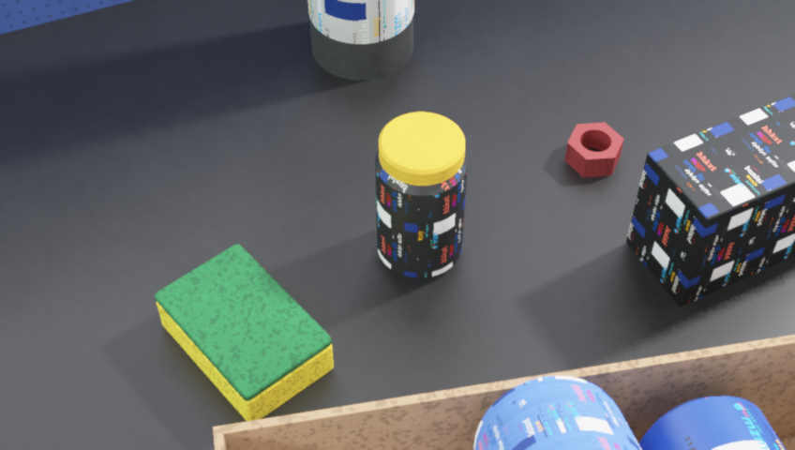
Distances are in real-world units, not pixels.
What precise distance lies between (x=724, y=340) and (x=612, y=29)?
13.09 inches

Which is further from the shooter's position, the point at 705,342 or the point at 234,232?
the point at 234,232

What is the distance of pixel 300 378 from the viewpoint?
749 millimetres

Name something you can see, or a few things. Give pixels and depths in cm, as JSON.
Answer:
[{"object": "jar", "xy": [420, 194], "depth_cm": 74.9}, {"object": "sponge", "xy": [245, 332], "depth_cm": 75.0}]

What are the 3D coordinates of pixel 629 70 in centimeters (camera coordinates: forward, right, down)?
(96.7, 19.7, -13.1)

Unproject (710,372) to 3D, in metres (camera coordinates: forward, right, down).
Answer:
(0.651, 0.179, 0.084)

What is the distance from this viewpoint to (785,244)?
814 mm

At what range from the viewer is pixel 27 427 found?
0.744 m

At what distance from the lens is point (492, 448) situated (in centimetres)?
59.4

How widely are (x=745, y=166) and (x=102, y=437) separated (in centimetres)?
46.1

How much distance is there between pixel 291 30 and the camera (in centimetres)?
100.2

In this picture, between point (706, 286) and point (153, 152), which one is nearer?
point (706, 286)

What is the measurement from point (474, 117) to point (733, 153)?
0.233 metres

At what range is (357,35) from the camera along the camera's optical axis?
3.025ft

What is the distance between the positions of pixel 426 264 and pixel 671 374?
0.217 meters

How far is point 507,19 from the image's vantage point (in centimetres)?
101.1

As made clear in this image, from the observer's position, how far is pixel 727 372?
2.148ft

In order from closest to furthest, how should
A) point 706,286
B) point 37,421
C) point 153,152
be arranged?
point 37,421, point 706,286, point 153,152
